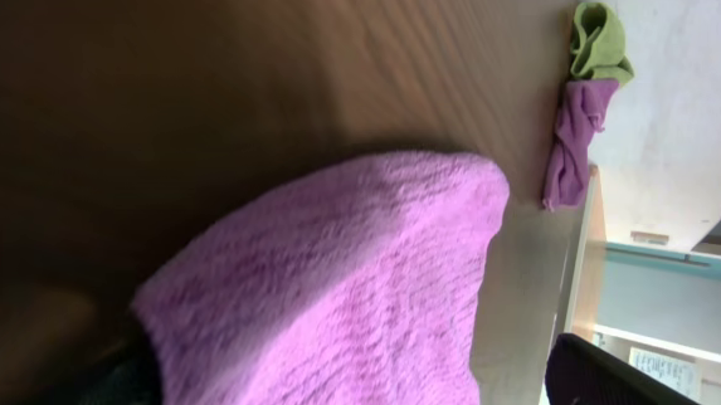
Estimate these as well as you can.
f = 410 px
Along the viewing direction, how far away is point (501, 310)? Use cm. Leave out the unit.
44.1
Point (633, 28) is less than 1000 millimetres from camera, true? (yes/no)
Yes.
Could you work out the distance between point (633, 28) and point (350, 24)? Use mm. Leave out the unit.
668
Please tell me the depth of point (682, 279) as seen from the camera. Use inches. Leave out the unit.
108.1
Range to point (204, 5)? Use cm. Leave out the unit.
11.1
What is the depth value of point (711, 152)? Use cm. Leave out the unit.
96.5
